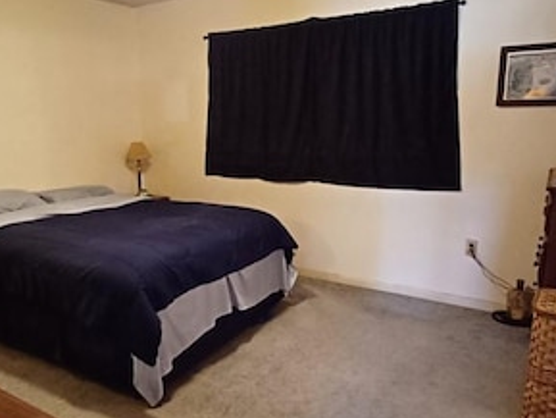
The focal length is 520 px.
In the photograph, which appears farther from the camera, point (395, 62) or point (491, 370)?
point (395, 62)

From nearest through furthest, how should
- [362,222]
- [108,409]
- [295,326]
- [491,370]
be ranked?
[108,409] < [491,370] < [295,326] < [362,222]

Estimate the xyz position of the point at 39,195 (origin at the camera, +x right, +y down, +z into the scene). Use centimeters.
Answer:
(-179, -10, 370)

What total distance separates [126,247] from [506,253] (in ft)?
7.79

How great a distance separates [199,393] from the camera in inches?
95.5

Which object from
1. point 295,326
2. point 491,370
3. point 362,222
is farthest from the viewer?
point 362,222

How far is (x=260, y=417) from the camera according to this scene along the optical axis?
2269mm

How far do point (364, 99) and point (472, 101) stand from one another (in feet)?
2.26

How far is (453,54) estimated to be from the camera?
3411 millimetres

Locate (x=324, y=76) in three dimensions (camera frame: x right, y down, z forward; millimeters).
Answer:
(318, -967, 3858)

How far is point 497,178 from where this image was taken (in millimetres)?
3420

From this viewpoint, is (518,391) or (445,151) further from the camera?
(445,151)

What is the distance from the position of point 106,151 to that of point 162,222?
170cm

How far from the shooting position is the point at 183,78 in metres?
4.49

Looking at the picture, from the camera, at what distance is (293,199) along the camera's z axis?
13.8 ft

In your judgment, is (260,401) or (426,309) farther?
(426,309)

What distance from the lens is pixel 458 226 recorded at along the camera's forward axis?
141 inches

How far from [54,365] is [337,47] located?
2772 millimetres

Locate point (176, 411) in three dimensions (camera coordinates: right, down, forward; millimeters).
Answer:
(-463, 905, 2279)

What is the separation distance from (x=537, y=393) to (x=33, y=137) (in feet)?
11.6

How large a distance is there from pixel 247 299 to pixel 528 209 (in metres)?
1.80

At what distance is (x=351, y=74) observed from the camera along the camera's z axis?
374cm

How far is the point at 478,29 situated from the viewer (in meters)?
3.35
